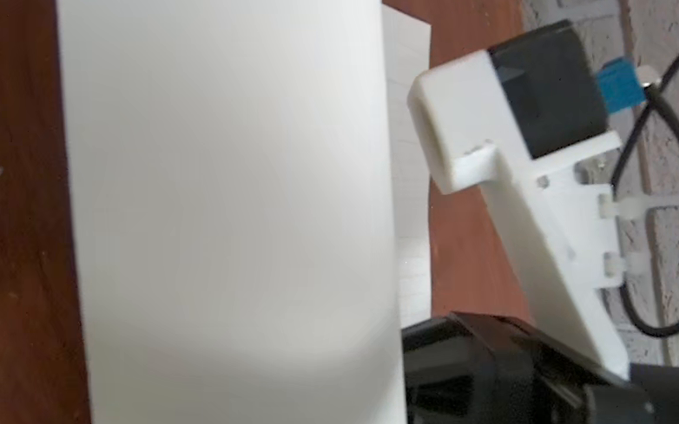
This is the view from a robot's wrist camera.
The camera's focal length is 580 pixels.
Can you tell how far the point at (x=376, y=77) is from the camera? The point at (x=376, y=77) appears at a camera distance of 10.9 cm.
What's the camera depth reading for the point at (x=533, y=257)? From where the picture was taken, the point at (x=533, y=257) is about 14.1 cm away.
closer one? the point at (x=79, y=377) / the point at (x=308, y=9) The point at (x=79, y=377) and the point at (x=308, y=9) differ in depth, and the closer of them is the point at (x=308, y=9).
what's the real distance the point at (x=533, y=150) to the point at (x=79, y=377) The distance of the point at (x=533, y=150) from the point at (x=79, y=377) is about 12.4 cm.
How much deeper does the point at (x=662, y=48) sit in the image than the point at (x=86, y=291)? The depth gap between the point at (x=86, y=291) and the farther point at (x=662, y=48) is 31.2 cm.
Give me the depth of the point at (x=533, y=150). In this image, the depth of the point at (x=533, y=150) is roughly 13.9 cm.
